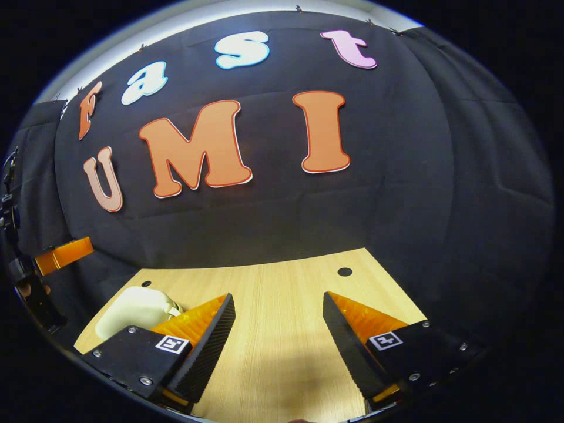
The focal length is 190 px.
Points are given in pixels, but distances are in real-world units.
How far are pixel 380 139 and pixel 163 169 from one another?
74.4 centimetres

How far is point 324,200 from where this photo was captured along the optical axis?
63.2 centimetres

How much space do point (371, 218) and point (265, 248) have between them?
42.8 centimetres

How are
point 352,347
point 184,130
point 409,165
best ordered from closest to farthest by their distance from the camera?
point 352,347
point 184,130
point 409,165

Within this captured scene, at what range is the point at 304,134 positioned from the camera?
1.747 feet

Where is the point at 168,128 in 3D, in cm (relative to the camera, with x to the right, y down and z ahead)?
(-35.8, -30.6, 47.6)

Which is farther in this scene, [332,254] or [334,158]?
[332,254]

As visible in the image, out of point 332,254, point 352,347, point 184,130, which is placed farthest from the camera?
point 332,254

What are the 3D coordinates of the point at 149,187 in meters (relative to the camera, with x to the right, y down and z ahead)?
(-0.477, -0.103, 0.561)

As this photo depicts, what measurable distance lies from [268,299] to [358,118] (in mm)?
719

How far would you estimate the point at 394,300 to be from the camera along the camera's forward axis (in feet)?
1.40

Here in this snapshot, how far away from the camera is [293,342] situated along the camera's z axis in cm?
36.2

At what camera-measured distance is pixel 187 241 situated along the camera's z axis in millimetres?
677

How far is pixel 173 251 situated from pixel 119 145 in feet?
1.81

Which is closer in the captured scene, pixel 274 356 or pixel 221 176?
pixel 274 356

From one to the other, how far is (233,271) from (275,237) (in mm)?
245

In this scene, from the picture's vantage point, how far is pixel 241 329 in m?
0.42

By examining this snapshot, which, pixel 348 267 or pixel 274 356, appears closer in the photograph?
pixel 274 356

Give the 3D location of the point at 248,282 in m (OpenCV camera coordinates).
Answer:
(-0.118, 0.294, 0.638)

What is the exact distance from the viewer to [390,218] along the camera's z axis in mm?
674

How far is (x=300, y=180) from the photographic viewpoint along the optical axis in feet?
1.96

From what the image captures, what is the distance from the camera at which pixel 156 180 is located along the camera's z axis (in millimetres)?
549

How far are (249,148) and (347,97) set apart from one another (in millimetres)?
377
